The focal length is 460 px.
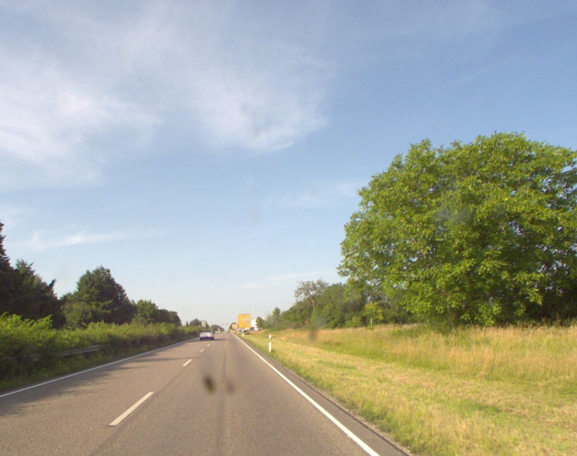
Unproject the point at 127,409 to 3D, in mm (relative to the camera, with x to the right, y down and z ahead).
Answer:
(-3070, 3365, 8060)

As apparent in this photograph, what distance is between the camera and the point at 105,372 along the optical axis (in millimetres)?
15793

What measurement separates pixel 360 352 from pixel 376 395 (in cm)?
1454

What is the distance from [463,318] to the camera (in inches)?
1026

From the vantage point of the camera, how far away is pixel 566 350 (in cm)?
1419

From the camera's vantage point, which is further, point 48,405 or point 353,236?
point 353,236

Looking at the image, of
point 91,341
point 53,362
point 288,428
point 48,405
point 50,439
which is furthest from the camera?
point 91,341

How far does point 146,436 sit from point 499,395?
25.2 feet

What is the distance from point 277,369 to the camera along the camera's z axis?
16.6m

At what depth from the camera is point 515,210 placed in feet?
66.8

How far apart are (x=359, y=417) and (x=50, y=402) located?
6.51 meters

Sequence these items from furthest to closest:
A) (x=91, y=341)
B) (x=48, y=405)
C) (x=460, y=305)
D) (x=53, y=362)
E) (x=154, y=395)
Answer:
1. (x=460, y=305)
2. (x=91, y=341)
3. (x=53, y=362)
4. (x=154, y=395)
5. (x=48, y=405)

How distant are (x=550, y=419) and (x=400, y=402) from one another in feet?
7.69

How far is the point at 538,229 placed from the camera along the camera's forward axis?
882 inches

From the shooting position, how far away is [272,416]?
7.69 metres

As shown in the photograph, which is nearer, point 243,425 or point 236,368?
point 243,425

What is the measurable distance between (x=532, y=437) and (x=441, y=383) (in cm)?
674

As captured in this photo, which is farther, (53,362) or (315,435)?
(53,362)

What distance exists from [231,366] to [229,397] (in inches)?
345

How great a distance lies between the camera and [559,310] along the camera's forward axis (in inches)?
1084

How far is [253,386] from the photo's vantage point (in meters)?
11.7

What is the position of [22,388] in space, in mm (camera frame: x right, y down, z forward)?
(-7233, 4204, 11183)

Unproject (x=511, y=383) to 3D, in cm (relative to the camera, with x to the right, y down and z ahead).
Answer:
(536, 378, 1170)
